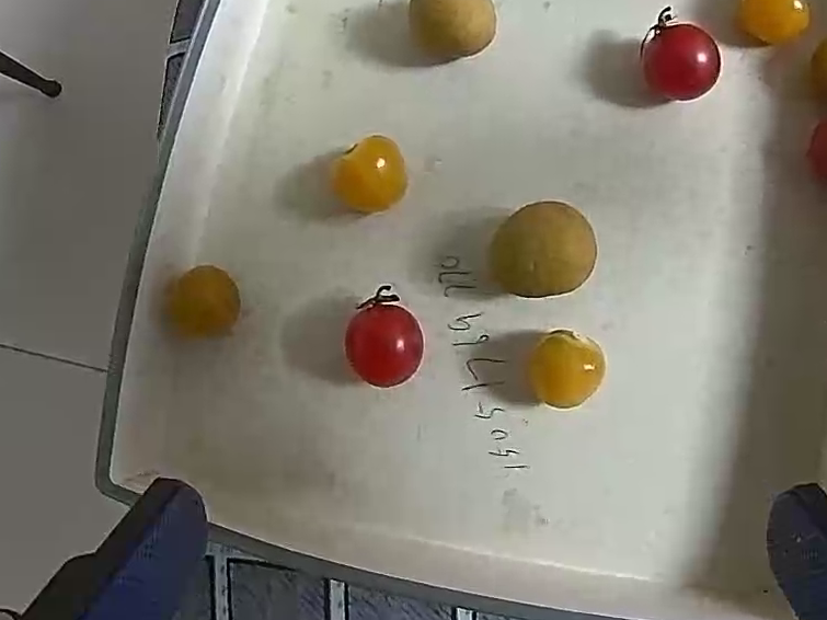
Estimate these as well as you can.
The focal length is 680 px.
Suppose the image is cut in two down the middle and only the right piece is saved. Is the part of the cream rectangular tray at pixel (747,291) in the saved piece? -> yes
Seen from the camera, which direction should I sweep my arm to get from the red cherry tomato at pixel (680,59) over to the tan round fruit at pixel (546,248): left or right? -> left
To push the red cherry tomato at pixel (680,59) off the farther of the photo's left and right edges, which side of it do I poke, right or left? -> right
